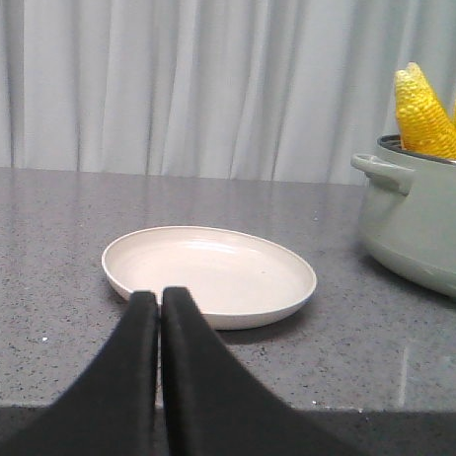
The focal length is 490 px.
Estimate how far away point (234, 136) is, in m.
0.91
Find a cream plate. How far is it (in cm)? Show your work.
Pixel: (208, 272)
Edge pixels: (106, 247), (306, 302)
Size in pixels = √((306 - 106)² + (302 - 247)²) = 207 px
Real size ≈ 19.3 cm
Depth = focal length · real size / size in pixels = 490 · 19.3 / 207 = 45.7 cm
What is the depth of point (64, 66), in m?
0.85
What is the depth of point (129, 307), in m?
0.11
